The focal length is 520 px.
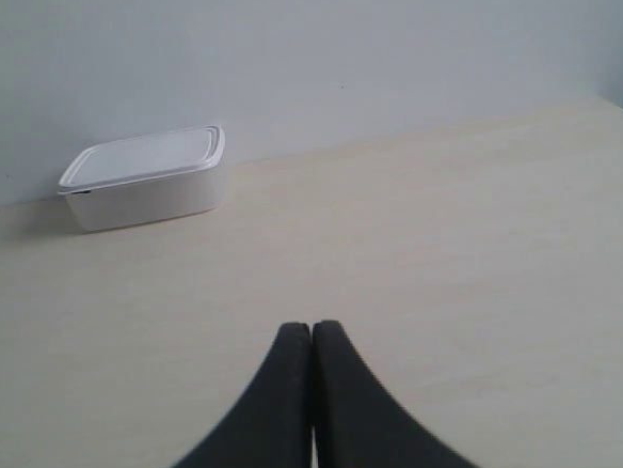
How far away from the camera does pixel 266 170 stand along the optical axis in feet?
2.228

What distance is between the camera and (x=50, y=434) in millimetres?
360

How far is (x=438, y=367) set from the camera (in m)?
0.360

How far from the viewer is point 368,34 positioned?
631 millimetres

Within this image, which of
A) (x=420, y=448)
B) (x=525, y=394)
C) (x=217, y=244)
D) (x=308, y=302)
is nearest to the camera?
(x=420, y=448)

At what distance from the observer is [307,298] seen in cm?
44.2

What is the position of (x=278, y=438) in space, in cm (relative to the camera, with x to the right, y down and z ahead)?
(-0.4, 2.8, 7.4)

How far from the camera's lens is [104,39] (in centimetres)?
60.5

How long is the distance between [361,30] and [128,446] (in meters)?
0.507

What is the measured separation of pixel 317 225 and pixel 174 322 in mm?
176

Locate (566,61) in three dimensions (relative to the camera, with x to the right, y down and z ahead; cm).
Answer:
(32.7, -22.1, 67.7)

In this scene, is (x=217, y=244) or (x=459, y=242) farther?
(x=217, y=244)

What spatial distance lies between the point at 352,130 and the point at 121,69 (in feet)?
0.984

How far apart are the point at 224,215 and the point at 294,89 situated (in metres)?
0.194

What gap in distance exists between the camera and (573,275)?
1.369 ft

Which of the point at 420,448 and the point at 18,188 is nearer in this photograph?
the point at 420,448

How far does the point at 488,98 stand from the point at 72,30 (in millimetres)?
520

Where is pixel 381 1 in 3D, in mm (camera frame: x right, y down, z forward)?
(82, -272, 611)

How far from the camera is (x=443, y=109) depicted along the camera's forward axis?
697 millimetres

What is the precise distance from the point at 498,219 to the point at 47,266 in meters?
0.458

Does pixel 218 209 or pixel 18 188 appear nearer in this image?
pixel 218 209

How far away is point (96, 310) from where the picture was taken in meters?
0.473

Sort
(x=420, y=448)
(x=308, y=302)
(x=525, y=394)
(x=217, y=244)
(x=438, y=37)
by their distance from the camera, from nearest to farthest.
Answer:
(x=420, y=448) → (x=525, y=394) → (x=308, y=302) → (x=217, y=244) → (x=438, y=37)
